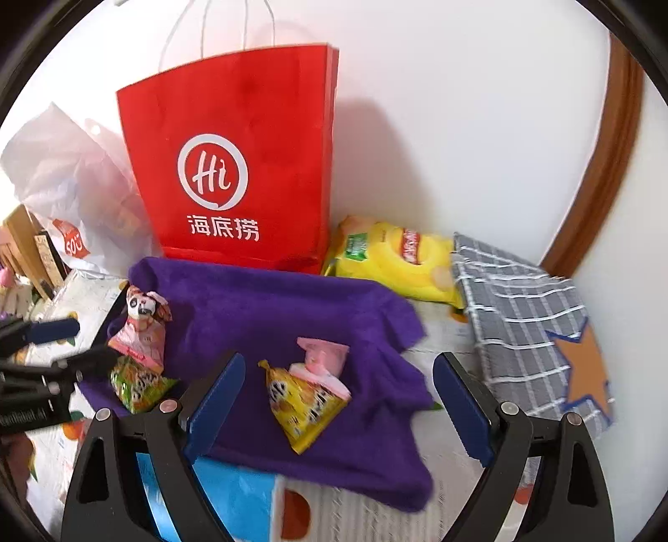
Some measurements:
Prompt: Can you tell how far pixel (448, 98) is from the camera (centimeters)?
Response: 24.1

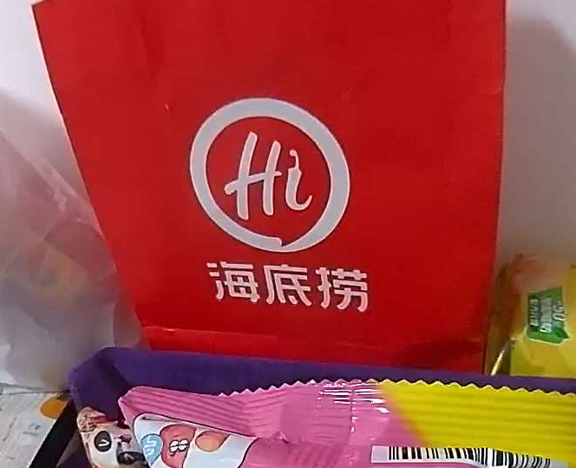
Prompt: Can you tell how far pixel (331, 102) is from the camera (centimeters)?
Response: 23.6

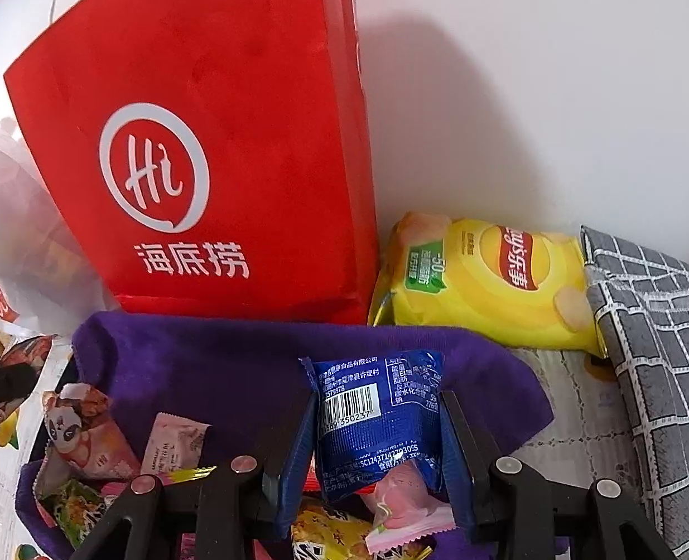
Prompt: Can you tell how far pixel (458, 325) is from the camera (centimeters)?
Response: 21.8

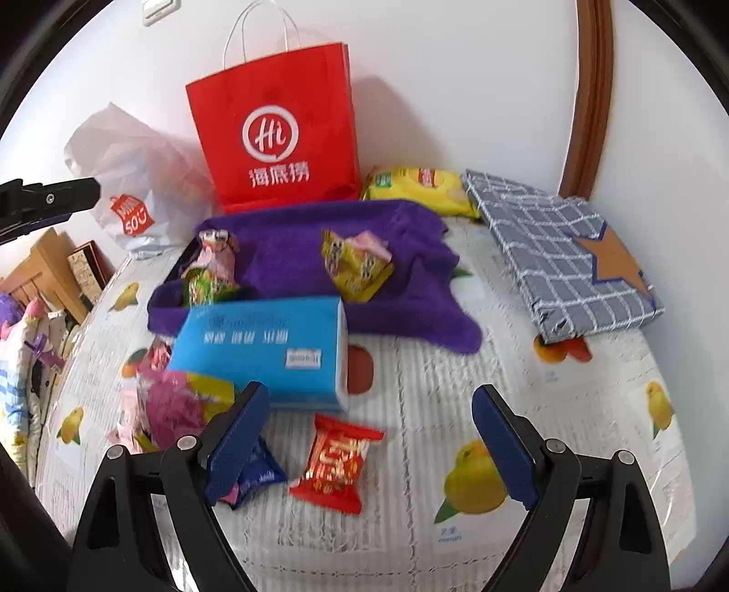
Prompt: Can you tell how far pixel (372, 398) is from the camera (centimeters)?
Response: 23.4

